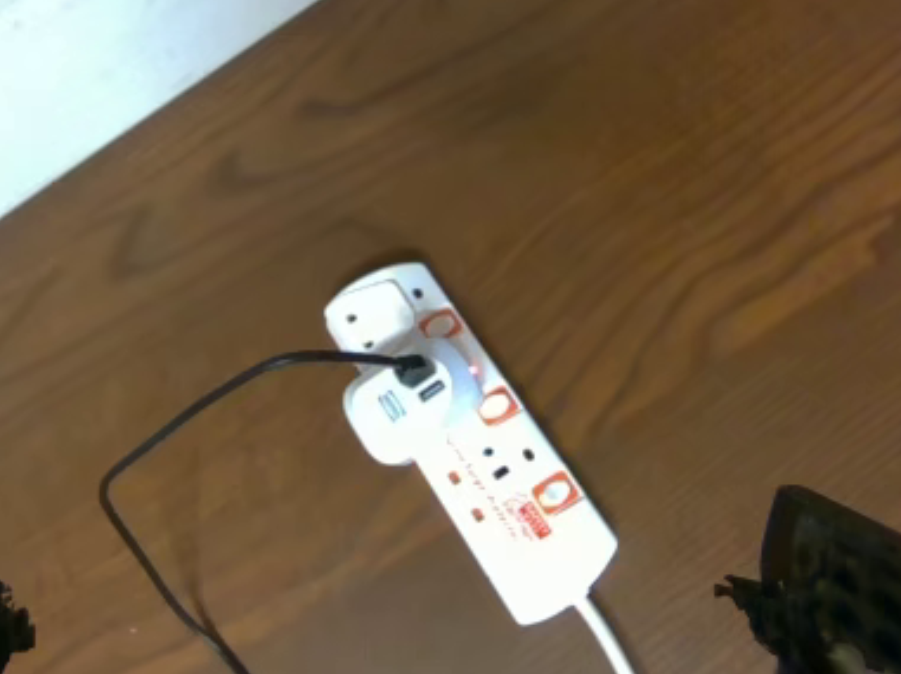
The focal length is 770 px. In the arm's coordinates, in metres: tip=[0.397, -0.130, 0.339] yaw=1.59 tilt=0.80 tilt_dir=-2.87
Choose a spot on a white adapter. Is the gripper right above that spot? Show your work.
White adapter: at (441, 419)
Going straight down, the gripper lands at: (510, 575)
Gap right in the image ≈ -0.029 m
Gap up in the image ≈ 0.076 m
Image right, in the arm's axes = (cos(yaw), sin(yaw)) = (cos(1.59), sin(1.59)) = (-0.019, 1.000)
Image up, in the arm's axes = (-sin(yaw), cos(yaw)) = (-1.000, -0.019)
Move = gap right × image right + gap up × image up = -0.029 × (-0.019, 1.000) + 0.076 × (-1.000, -0.019) = (-0.075, -0.030) m
Goal = tip + move = (0.397, -0.130) + (-0.075, -0.030) = (0.322, -0.160) m
Distance to move = √((-0.075)² + (-0.030)²) = 0.081 m
Lined up (within 0.02 m)? 0.081 ≥ 0.02, so no
